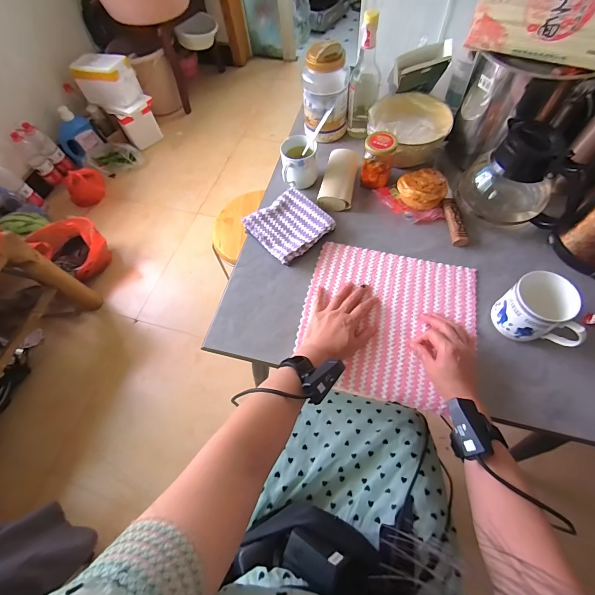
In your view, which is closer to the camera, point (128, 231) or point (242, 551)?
point (242, 551)

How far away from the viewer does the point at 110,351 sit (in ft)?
4.08

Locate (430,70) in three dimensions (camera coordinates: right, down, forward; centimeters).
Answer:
(26.7, -45.6, 63.1)

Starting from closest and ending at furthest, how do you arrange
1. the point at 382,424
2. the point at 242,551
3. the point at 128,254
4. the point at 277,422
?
the point at 277,422 → the point at 242,551 → the point at 382,424 → the point at 128,254

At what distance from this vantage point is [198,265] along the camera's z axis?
1.40 metres

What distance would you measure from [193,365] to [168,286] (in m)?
0.42

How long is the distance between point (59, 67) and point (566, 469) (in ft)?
8.67

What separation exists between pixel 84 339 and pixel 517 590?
143.7 centimetres

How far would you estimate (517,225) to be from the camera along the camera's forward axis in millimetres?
622

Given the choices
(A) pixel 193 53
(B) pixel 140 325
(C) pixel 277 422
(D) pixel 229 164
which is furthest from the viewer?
(A) pixel 193 53

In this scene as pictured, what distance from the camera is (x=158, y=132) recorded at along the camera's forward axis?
173.4cm

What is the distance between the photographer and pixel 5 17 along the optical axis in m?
1.31

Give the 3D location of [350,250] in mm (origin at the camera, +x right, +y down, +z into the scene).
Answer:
(109, -96, 644)

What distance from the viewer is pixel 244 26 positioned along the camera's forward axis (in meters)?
1.89

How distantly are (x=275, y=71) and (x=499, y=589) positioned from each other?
95.43 inches

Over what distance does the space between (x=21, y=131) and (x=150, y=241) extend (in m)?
0.78

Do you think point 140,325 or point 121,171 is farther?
point 121,171

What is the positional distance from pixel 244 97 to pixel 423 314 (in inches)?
73.76

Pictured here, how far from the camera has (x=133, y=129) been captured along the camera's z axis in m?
1.64

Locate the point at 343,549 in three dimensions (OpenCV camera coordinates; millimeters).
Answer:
(58, 318, 396)

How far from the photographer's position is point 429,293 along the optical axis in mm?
586

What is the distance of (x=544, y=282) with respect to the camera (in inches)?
18.75

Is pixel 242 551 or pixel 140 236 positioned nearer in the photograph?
pixel 242 551
